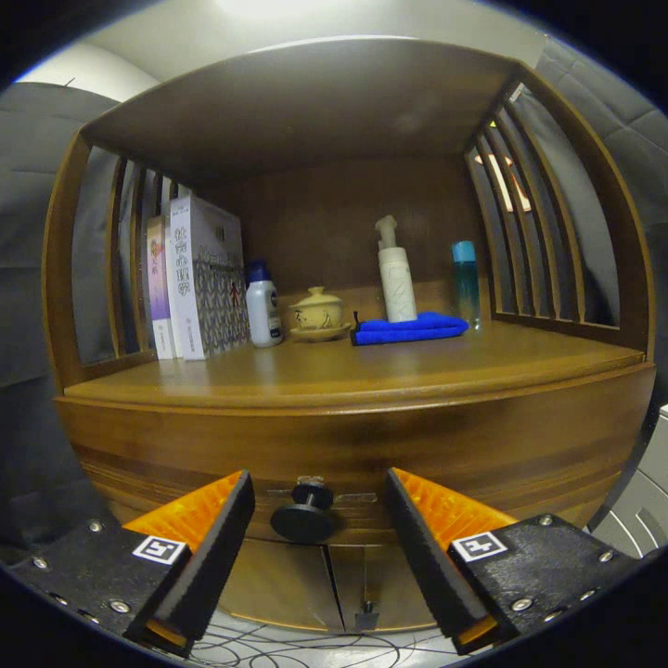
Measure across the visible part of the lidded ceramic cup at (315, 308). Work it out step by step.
Real size ≈ 6.7 cm
Endpoints: (292, 308), (340, 308)
Size in the image = 340 − 292 = 48 px
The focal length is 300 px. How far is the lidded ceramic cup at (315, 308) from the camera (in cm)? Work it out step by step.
Distance from the camera = focal length × real size ÷ size in the image = 300 × 6.7 ÷ 48 = 41.9 cm
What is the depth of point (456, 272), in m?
0.412
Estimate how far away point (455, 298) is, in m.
0.501
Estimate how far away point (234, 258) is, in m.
0.463
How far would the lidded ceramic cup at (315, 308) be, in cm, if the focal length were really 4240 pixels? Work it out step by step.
Distance from the camera = focal length × real size ÷ size in the image = 4240 × 6.7 ÷ 48 = 591.8 cm
